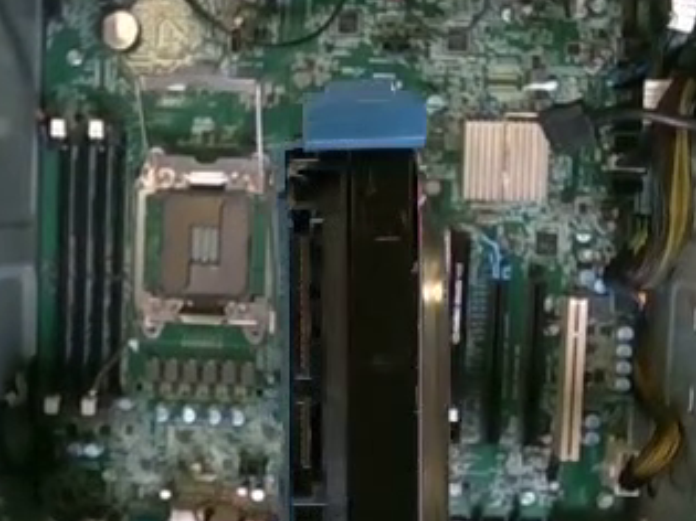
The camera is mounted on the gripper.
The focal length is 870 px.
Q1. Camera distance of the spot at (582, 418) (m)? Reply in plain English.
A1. The camera sees the spot at (582, 418) at a depth of 0.473 meters.

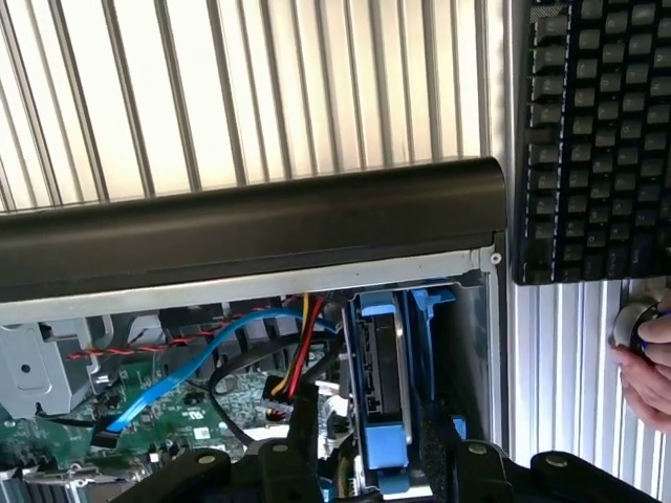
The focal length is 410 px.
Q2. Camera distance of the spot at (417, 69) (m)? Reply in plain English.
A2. The camera sees the spot at (417, 69) at a depth of 0.325 meters.

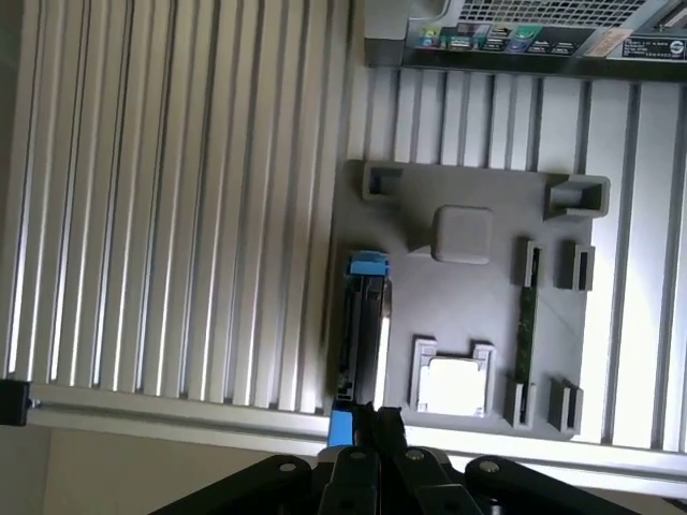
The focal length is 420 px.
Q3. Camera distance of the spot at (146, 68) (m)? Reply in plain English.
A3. The camera sees the spot at (146, 68) at a depth of 0.373 meters.

